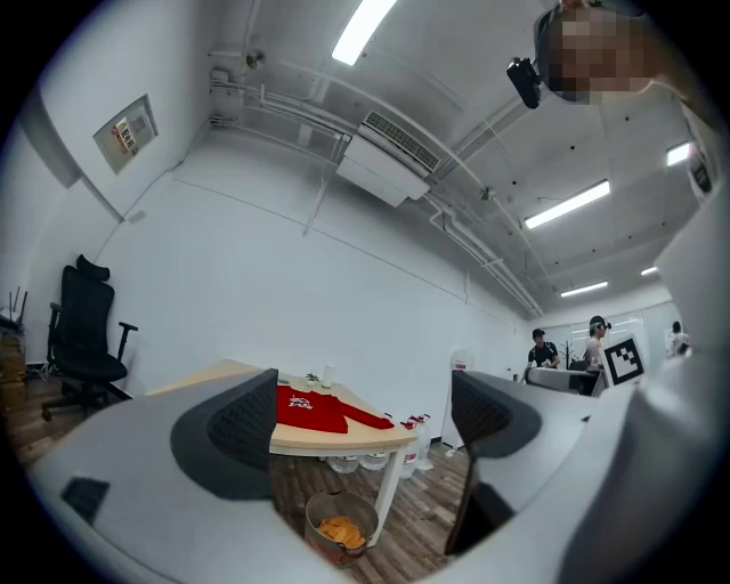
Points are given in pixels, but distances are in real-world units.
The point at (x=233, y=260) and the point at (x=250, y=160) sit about 1.21 metres from each other.
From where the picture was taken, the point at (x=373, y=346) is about 1.69 metres away.
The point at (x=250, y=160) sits 1.40 metres from the camera.
